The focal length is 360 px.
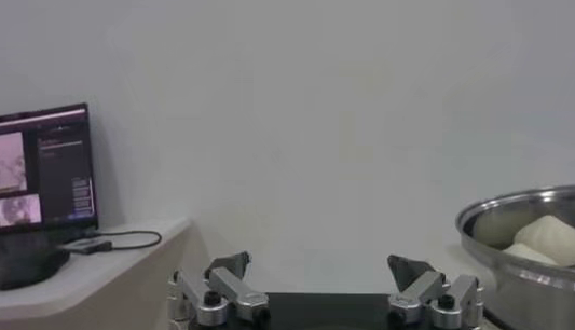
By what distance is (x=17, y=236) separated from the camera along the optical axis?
760 mm

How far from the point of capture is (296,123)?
0.686 meters

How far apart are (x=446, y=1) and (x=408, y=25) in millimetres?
75

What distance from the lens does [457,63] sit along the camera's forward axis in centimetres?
62.2

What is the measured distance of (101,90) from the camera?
2.478 ft

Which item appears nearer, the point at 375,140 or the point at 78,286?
the point at 78,286

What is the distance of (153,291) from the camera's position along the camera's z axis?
0.772 m

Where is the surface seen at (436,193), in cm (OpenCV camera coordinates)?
(27.8, 5.3, 64.8)

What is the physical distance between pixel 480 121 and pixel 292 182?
36.4cm

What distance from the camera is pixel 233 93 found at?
70.4 cm

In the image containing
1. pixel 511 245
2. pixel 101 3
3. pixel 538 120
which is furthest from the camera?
pixel 101 3

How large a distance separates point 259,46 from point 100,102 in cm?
35.5

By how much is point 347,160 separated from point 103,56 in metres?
0.543

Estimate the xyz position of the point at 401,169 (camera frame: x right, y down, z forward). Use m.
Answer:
(0.215, 0.009, 0.656)

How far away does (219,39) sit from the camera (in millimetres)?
701

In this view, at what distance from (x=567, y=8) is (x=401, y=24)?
27.6 cm

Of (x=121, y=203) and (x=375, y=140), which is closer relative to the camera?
(x=375, y=140)

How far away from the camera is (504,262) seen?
11.44 inches

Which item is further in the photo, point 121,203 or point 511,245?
point 121,203

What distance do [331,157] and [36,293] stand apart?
1.597ft

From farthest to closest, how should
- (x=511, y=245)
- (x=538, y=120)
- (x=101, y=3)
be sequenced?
1. (x=101, y=3)
2. (x=538, y=120)
3. (x=511, y=245)

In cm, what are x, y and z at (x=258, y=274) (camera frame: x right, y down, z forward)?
(-5.9, 22.4, 72.5)

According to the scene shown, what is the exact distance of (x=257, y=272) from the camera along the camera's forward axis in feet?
2.377
